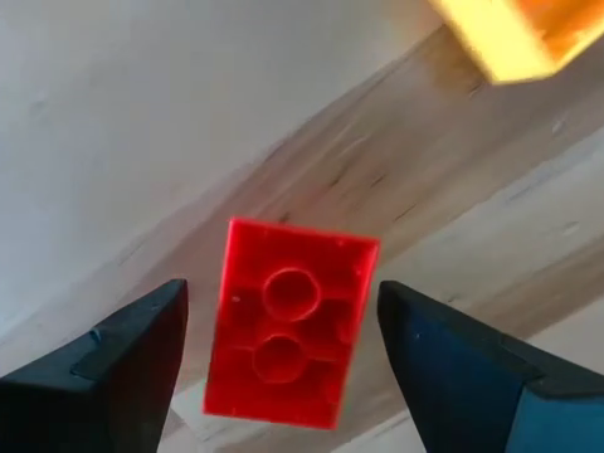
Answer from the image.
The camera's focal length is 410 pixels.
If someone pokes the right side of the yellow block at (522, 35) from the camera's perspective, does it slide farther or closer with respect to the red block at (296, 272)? closer
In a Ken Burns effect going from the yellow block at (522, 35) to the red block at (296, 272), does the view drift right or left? left
